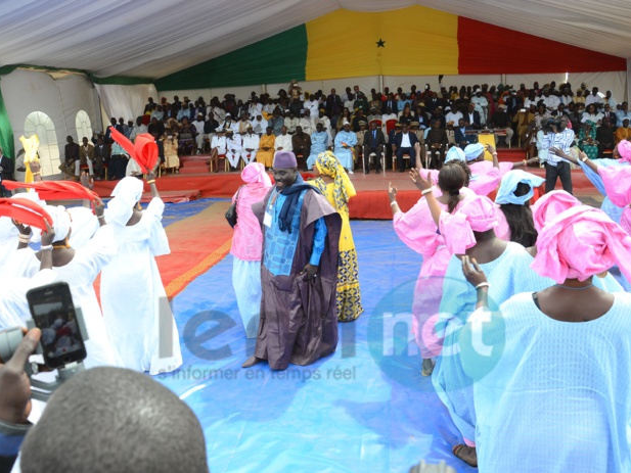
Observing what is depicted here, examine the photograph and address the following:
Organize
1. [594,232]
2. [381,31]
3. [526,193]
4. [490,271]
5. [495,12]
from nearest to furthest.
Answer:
[594,232] < [490,271] < [526,193] < [495,12] < [381,31]

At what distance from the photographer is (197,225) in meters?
10.2

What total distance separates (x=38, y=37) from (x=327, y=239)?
8.54 metres

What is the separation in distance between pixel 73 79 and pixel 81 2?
634 cm

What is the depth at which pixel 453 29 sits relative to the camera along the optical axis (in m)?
17.3

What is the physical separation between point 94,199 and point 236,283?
5.71ft

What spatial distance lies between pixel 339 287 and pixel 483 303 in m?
3.30

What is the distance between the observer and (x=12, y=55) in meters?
11.5

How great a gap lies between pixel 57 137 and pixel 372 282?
11.3 meters

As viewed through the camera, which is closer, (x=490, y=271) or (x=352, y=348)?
(x=490, y=271)

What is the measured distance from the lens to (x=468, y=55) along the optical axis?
1729 centimetres

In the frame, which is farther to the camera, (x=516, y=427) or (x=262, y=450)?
(x=262, y=450)

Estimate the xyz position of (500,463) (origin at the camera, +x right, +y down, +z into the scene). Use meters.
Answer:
(0.67, 0.82, 2.16)

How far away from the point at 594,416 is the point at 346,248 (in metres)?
3.60

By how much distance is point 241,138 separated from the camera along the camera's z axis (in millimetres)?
15119

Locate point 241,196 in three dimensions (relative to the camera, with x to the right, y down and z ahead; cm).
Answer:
(-66, -36, 537)

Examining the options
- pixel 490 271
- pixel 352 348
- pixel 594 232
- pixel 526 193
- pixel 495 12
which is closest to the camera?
pixel 594 232

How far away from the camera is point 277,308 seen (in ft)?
15.1

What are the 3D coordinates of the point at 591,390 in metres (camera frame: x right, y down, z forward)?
(0.93, 0.52, 2.00)

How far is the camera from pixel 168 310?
478 cm

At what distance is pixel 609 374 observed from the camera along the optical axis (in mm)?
1982

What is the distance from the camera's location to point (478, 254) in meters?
3.20

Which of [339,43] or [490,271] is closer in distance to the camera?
[490,271]
